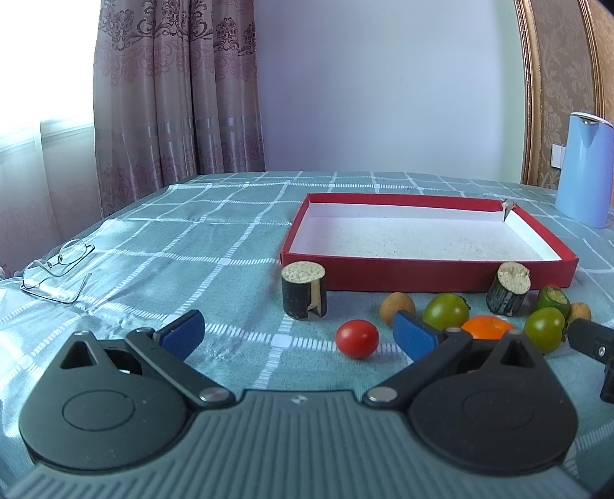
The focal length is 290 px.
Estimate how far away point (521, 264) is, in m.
0.195
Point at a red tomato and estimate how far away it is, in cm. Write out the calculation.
Location: (357, 339)
Opposite edges: (334, 339), (379, 339)
Span in pixels = 379 - 334 = 45 px
Physical span ~ 2.8 cm
Depth = focal length * physical span / span in pixels = 290 * 2.8 / 45 = 18.0 cm
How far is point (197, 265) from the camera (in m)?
0.295
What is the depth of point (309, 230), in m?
0.360
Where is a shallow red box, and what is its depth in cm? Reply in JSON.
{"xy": [422, 275], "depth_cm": 22.0}
